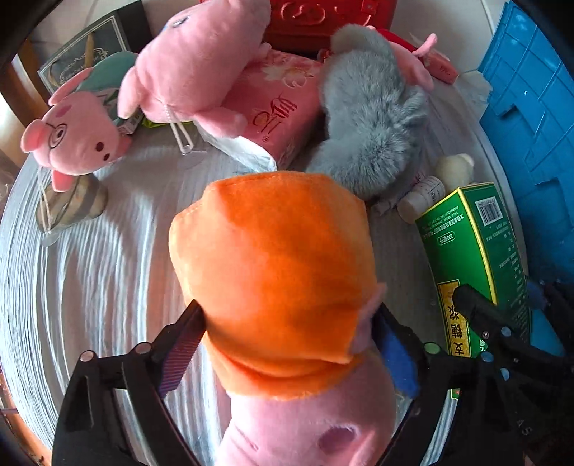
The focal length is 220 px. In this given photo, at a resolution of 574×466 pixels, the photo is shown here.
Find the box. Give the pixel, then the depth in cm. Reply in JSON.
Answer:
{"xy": [466, 236], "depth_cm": 9.6}

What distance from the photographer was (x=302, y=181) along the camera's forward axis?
9.4 centimetres

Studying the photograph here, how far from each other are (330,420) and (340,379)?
0.062ft

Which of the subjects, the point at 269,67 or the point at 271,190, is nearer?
the point at 271,190

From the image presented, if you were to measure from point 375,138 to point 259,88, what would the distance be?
0.099 meters

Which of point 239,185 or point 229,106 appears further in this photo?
point 229,106

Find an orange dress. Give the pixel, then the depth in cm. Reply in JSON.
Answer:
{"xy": [276, 258], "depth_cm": 8.5}

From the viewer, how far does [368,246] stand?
10.1 centimetres

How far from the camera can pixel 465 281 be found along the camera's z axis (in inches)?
3.92

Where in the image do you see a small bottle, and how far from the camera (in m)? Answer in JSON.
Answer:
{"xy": [419, 200], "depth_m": 0.161}

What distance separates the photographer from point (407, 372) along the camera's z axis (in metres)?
0.063

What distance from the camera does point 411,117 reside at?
0.403ft

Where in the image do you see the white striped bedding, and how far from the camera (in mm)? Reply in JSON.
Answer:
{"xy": [118, 251], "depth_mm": 160}

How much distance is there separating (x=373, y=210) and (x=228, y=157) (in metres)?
0.140

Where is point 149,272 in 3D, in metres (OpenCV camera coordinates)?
(-0.113, 0.024, 0.156)

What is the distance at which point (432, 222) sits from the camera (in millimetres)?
122

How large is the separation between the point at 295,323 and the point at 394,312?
4.41 inches

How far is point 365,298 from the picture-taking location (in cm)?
8.9

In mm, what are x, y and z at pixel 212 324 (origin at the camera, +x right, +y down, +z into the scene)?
(-34, 38, 93)

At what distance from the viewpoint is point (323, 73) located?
5.37 inches

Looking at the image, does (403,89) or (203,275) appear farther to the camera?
(403,89)
